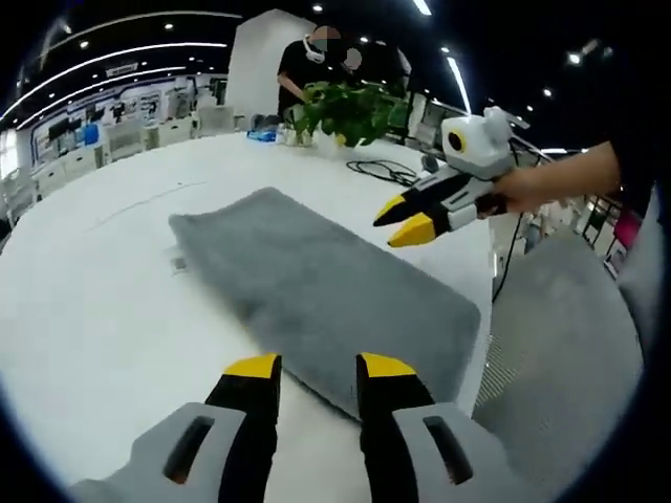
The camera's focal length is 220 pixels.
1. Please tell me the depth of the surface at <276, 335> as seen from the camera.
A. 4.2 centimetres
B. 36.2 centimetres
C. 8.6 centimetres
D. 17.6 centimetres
D
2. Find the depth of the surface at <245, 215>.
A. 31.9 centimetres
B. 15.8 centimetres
A
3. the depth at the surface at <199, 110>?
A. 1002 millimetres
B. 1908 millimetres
B
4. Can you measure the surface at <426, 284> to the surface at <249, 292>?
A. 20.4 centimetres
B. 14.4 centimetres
A
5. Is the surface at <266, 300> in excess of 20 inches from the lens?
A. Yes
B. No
B
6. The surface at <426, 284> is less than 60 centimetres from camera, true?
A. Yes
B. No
A
